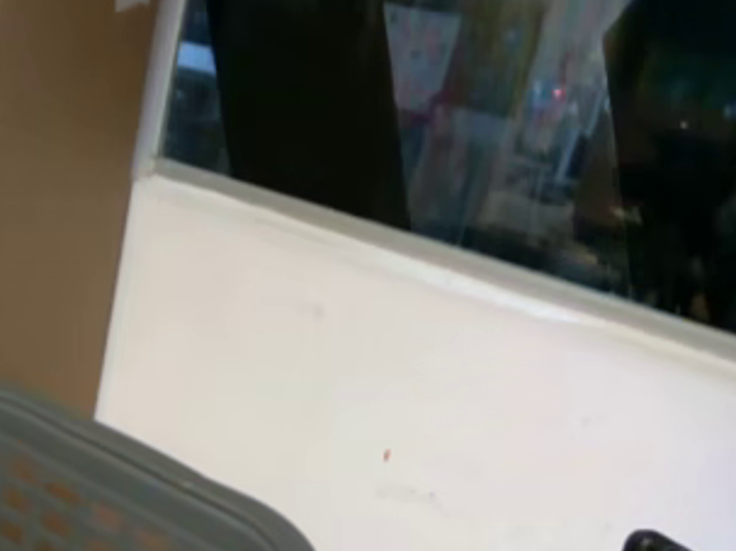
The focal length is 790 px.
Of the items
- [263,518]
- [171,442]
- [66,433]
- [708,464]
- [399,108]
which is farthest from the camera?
[171,442]

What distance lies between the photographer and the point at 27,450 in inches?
18.58

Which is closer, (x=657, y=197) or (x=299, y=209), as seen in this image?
(x=657, y=197)

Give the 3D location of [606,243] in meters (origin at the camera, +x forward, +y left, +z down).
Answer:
(0.729, -0.206, -0.027)

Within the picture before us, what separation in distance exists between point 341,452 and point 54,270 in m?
0.345

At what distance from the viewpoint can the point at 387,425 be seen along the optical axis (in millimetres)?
794

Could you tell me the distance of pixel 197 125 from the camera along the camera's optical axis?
0.843 m

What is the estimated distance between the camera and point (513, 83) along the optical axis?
733 mm

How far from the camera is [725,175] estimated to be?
69.1 cm

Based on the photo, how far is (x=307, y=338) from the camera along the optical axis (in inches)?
31.97

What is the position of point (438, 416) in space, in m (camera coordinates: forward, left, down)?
(0.776, -0.065, 0.136)

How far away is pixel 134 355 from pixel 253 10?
0.401m

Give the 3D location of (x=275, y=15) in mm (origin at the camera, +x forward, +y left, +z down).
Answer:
(795, 95, -262)

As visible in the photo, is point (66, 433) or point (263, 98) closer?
point (66, 433)

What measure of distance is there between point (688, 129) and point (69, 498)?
1.852ft

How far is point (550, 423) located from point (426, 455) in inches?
4.83

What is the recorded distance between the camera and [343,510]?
0.820m

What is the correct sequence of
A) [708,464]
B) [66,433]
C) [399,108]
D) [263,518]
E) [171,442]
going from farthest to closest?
[171,442]
[399,108]
[708,464]
[66,433]
[263,518]

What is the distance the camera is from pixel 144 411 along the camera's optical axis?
89.0 centimetres

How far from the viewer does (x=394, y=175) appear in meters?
0.781

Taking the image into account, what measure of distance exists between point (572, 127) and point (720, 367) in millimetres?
237

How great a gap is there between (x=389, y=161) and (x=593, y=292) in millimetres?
224
